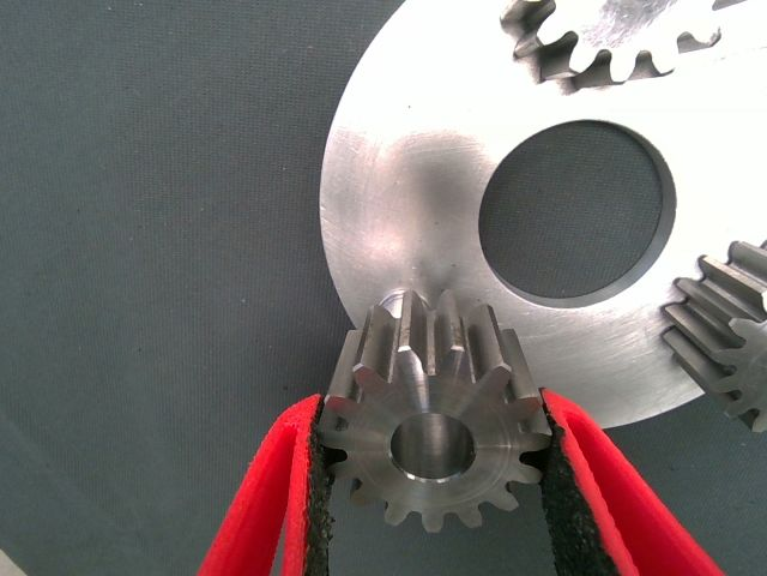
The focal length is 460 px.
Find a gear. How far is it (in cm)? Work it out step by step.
Location: (434, 408)
Opposite edges: (331, 383), (549, 442)
Apparent span = sqrt((549 - 331)^2 + (442 - 383)^2) = 226 px
True span: about 4.0 cm
Depth = focal length * true span / apparent span = 460 * 4.0 / 226 = 8.1 cm
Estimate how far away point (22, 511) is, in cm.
19.3
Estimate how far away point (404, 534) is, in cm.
17.6
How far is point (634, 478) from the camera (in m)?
0.07
